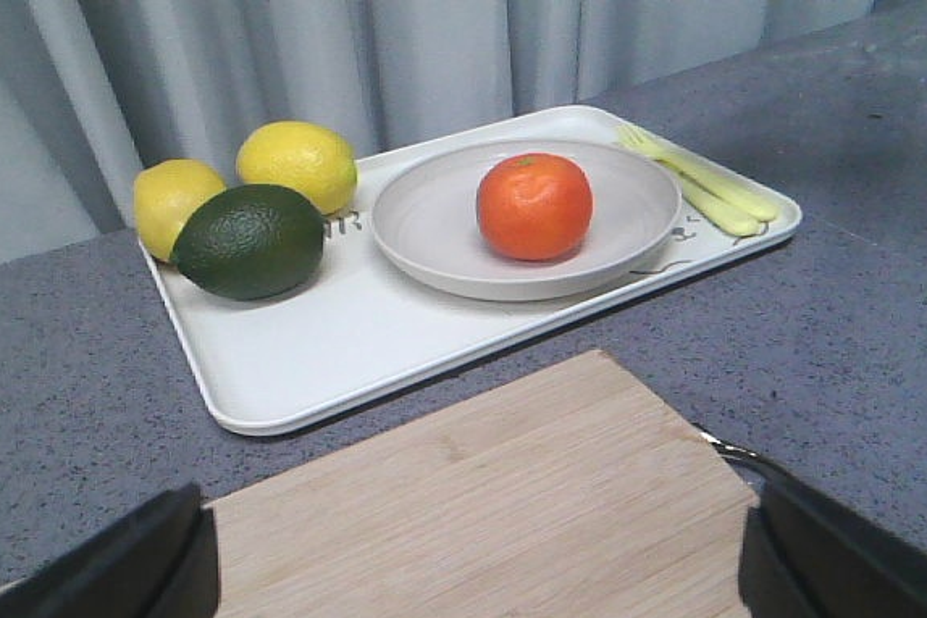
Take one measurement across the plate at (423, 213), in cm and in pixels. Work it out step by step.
Real size ≈ 18.9 cm
Edges: (372, 220), (675, 220)
Size in pixels = 675 - 372 = 303 px
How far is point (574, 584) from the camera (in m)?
0.29
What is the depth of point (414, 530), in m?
0.31
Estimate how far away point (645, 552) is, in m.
0.30
